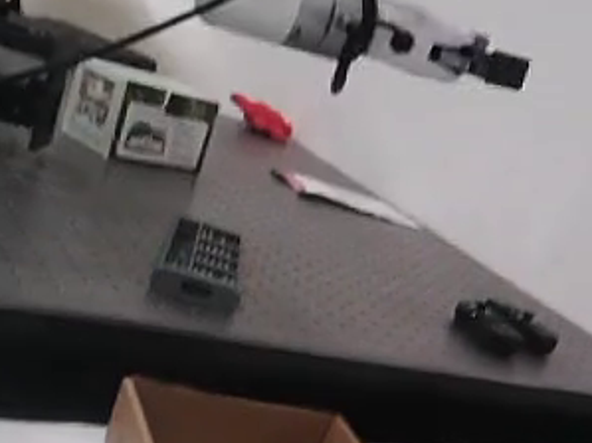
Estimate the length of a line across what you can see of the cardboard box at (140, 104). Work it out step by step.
True size ≈ 10.3 cm
Edge pixels: (125, 159), (149, 73)
Size in pixels = √((149 - 125)² + (159 - 73)²) = 89 px
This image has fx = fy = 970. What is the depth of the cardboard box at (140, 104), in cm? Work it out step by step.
Distance = focal length × true size / size in pixels = 970 × 10.3 / 89 = 112.3 cm
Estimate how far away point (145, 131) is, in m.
1.162
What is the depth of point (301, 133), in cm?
192.7
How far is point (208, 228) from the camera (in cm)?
91.9
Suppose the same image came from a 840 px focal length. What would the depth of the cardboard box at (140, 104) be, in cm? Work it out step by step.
Distance = focal length × true size / size in pixels = 840 × 10.3 / 89 = 97.2 cm
